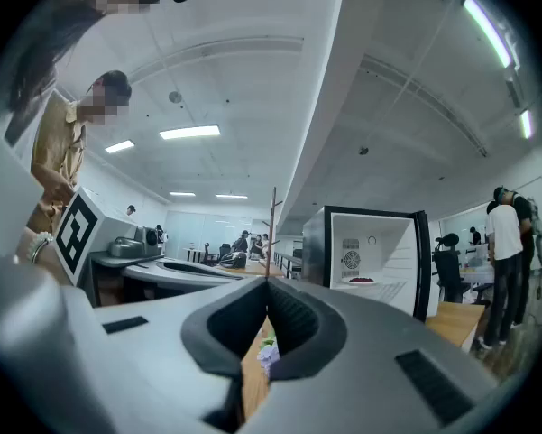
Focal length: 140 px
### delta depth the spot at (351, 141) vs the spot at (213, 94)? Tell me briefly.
The spot at (351, 141) is farther by 0.55 m.

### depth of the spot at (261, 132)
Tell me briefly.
About 2.13 m.

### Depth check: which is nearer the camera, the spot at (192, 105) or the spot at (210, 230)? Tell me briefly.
The spot at (192, 105) sits closer.

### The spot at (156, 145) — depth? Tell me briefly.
2.31 m, roughly.

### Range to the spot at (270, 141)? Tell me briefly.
About 2.31 m.

